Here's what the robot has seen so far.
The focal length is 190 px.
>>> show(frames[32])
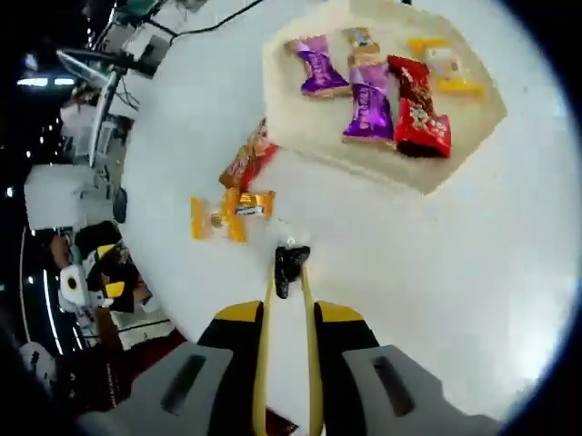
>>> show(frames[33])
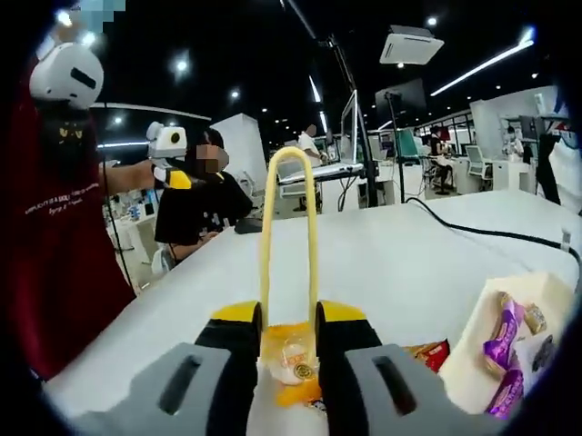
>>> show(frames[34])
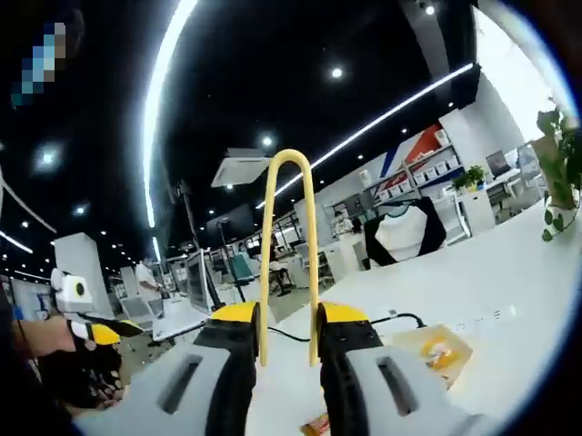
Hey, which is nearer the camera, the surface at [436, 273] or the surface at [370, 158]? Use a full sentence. In the comparison between the surface at [436, 273] and the surface at [370, 158], the closer to the camera is the surface at [436, 273].
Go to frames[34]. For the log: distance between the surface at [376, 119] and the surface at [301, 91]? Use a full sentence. The Euclidean distance from the surface at [376, 119] to the surface at [301, 91] measures 56.3 in.
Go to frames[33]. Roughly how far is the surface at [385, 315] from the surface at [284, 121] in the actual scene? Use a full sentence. The estimated distance from the surface at [284, 121] to the surface at [385, 315] is 217.6 in.
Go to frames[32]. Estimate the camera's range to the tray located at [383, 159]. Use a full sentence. The depth of the tray located at [383, 159] is 4.7 in.
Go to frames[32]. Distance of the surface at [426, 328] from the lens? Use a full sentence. The surface at [426, 328] lies at roughly 4.5 in from the camera.
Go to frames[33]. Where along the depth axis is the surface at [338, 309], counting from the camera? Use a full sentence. The camera depth at the surface at [338, 309] is 3.5 in.
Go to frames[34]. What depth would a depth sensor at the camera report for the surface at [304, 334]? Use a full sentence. In camera coordinates, the surface at [304, 334] has a depth of 19.6 in.
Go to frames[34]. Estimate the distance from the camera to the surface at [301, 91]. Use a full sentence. Looking through the camera, the surface at [301, 91] is about 90.8 in away.
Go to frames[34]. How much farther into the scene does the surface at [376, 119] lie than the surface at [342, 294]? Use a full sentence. The depth of the surface at [376, 119] exceeds that of the surface at [342, 294] by 79.7 in.
